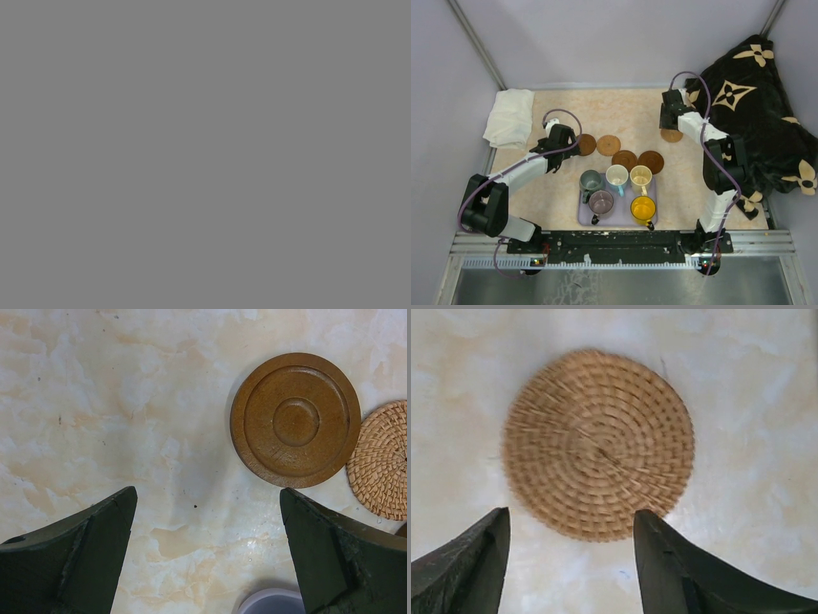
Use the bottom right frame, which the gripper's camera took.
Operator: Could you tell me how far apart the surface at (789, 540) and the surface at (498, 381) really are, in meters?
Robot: Approximately 0.182 metres.
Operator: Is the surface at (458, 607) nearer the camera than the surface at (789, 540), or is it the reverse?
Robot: The surface at (458, 607).
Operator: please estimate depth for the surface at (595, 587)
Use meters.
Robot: Approximately 0.229 metres.
